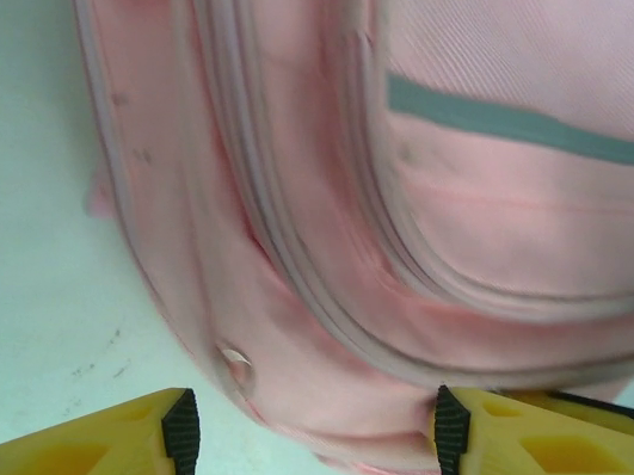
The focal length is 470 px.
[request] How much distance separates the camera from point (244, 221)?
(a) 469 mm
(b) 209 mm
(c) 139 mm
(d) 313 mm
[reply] c
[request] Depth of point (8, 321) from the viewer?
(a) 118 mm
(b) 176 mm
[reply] b
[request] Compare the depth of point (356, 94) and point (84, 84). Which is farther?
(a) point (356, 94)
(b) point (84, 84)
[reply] b
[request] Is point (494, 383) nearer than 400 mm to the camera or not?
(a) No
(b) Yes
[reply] b
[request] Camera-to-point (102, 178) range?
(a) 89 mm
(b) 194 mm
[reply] b
